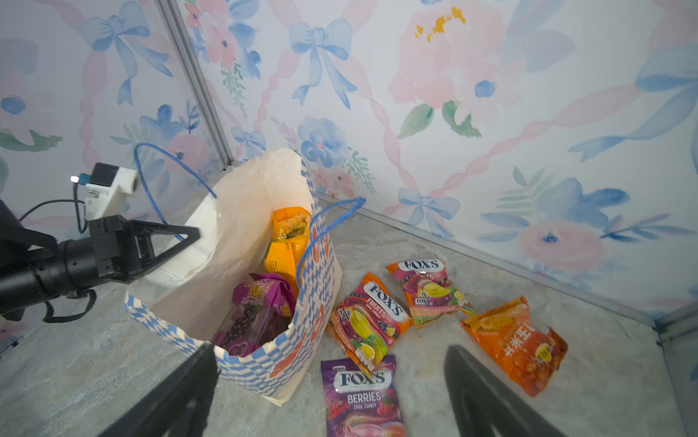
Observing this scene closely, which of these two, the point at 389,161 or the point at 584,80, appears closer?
the point at 584,80

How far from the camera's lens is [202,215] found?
1.186ft

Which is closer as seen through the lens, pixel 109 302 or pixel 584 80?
pixel 584 80

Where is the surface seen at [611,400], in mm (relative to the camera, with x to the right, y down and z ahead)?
(470, 282, 408)

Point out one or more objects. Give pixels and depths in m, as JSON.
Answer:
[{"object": "orange chip bag", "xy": [516, 342], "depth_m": 0.409}]

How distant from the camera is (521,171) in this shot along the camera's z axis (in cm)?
46.2

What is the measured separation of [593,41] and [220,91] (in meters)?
0.786

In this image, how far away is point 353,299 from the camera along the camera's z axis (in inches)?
19.73

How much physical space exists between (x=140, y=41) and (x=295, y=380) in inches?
30.22

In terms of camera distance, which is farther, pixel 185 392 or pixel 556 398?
pixel 556 398

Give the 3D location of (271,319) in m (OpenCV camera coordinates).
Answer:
(-0.090, 0.145, 0.376)

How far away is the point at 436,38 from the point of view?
0.401 meters

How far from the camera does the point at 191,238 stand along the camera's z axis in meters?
0.343

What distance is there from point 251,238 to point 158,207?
47.6 centimetres

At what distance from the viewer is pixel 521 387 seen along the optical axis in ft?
1.261

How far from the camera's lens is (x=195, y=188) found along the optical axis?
2.735ft

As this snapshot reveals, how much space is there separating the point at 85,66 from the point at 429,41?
2.236 feet

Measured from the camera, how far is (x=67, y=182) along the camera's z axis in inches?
21.05
